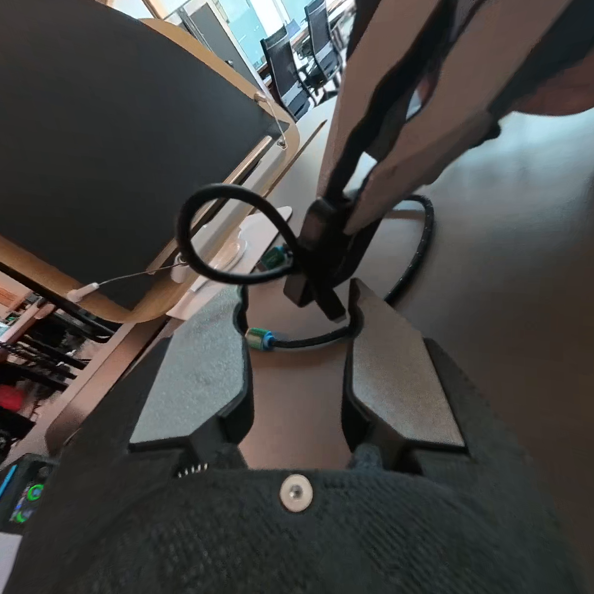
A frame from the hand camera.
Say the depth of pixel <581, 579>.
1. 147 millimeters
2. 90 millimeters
2
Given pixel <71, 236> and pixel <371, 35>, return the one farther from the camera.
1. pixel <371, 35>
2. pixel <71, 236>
2
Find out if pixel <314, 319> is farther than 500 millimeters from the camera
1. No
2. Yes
1
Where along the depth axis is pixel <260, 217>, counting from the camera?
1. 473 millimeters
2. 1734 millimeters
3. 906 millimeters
1
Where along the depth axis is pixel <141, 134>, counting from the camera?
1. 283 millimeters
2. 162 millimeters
1
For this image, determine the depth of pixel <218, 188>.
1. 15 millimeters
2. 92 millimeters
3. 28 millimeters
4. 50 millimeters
2
